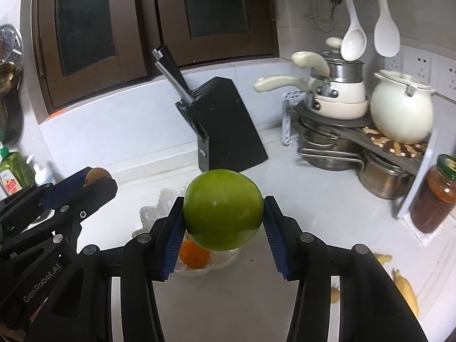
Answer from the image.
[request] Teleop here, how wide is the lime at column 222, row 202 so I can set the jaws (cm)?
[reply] 4.5cm
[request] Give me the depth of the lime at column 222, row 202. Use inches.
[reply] 3.8in
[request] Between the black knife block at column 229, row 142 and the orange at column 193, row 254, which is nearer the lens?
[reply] the orange
